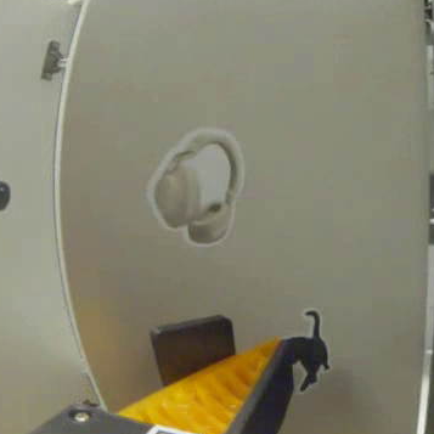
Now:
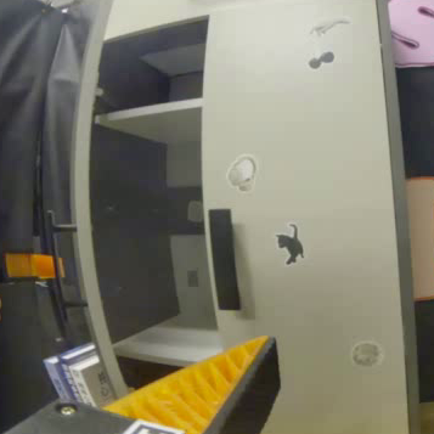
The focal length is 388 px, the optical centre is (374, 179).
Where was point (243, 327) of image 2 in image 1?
hidden
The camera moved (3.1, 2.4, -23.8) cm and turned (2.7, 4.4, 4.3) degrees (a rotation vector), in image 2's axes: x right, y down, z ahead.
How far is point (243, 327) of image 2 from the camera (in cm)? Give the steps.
Same point in image 1: hidden, so can't triangulate
Depth by eye: about 46.1 cm
